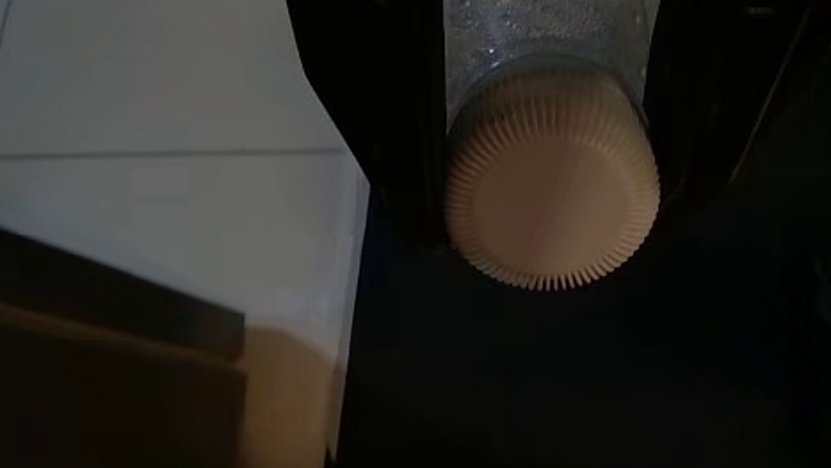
Can the hand, opened 2 in, get around the beige ribbed cap? Answer yes or no. -> Yes
How far away from the viewer does the beige ribbed cap sit in inches? -> 3.3 in
